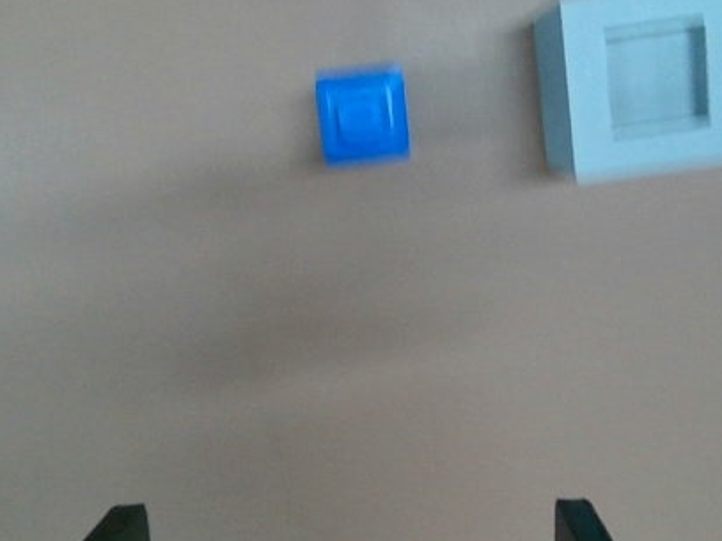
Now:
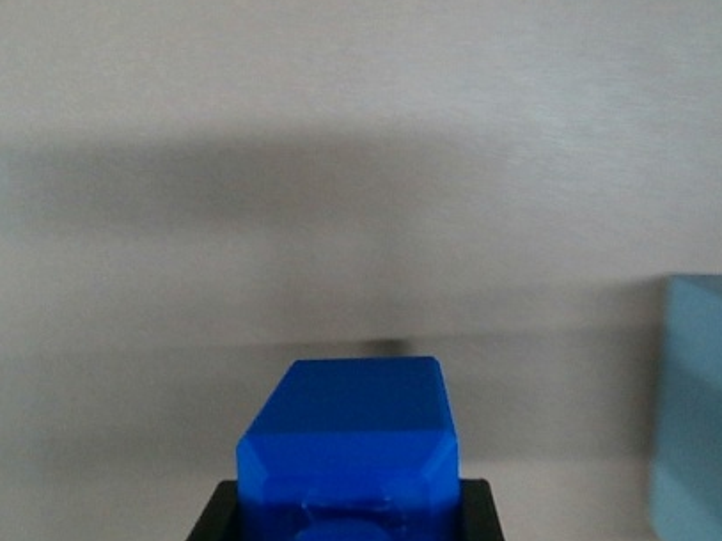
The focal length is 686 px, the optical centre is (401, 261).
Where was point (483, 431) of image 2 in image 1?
[444, 134]
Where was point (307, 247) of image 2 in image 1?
[329, 42]
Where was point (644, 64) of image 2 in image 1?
out of view
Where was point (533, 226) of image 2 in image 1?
[451, 9]
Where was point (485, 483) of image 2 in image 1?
on the gripper
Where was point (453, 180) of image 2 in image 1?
out of view
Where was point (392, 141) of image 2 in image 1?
out of view
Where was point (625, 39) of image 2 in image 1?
out of view
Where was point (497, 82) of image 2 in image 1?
out of view
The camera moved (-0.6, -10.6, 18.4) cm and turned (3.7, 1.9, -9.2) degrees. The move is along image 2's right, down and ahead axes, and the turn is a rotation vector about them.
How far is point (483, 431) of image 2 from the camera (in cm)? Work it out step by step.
Match in image 1: (444, 134)
Lens distortion: small
With the camera's turn undone = (444, 134) rotated by (-3.7, -1.9, 9.2) degrees = (437, 186)
Shift in y = 186 - 431 = -245 px
Pixels from centre = 186 - 261 = -75 px
Depth = (focal length * move down - pixels from centre * move ahead) / shift = (686 * (-10.6) - (-75) * 18.4) / (-245) = (-7271.6 - (-1380)) / (-245) = -5891.6 / (-245) = 24.0 cm
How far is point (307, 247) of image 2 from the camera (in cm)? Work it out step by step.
Match in image 1: (329, 42)
Lens distortion: small
With the camera's turn undone = (329, 42) rotated by (-3.7, -1.9, 9.2) degrees = (340, 79)
Shift in y = 79 - 247 = -168 px
Pixels from centre = 79 - 261 = -182 px
Depth = (focal length * move down - pixels from centre * move ahead) / shift = (686 * (-10.6) - (-182) * 18.4) / (-168) = (-7271.6 - (-3348.8)) / (-168) = -3922.8 / (-168) = 23.4 cm
